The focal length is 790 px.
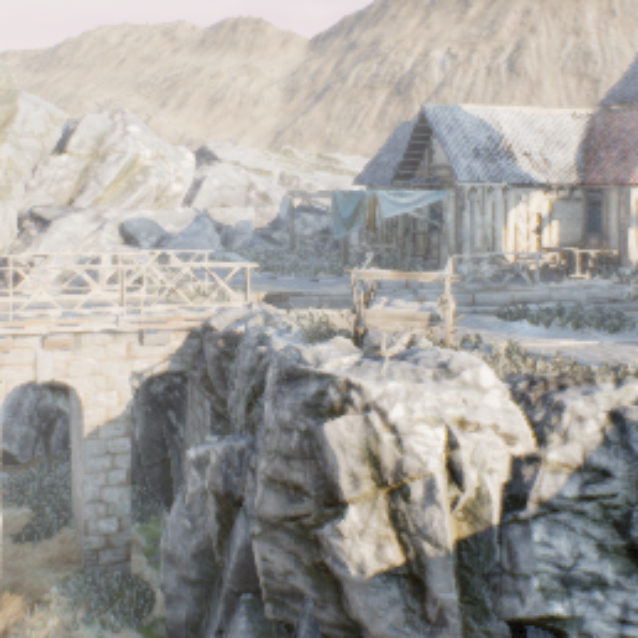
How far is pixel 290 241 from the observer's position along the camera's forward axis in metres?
37.8

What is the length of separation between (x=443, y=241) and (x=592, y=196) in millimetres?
5910

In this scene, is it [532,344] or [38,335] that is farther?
[38,335]

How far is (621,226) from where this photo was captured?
29.3 m

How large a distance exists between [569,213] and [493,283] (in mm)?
5809

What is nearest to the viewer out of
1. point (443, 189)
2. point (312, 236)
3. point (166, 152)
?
point (443, 189)

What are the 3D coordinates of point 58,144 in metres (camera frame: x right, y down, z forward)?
(-14.05, -9.43, 40.33)

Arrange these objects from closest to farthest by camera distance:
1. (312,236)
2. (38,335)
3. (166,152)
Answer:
(38,335)
(312,236)
(166,152)

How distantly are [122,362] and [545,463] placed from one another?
34.9 ft

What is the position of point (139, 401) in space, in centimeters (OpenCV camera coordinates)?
(-528, 226, 2291)

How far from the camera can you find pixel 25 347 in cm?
1761

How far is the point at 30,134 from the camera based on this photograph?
3894cm

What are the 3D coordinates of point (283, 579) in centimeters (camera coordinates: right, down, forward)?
(-66, 408, 1332)

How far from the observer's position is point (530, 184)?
1159 inches

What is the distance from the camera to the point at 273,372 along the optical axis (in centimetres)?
1421

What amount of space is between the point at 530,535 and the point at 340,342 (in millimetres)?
4529

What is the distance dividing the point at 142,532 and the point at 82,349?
21.1ft

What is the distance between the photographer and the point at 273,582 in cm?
1350

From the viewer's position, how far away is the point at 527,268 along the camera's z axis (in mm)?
30043

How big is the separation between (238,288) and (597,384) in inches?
589

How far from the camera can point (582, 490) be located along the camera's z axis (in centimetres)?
1082

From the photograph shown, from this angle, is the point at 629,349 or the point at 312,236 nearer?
the point at 629,349

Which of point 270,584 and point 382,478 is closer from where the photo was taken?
point 382,478
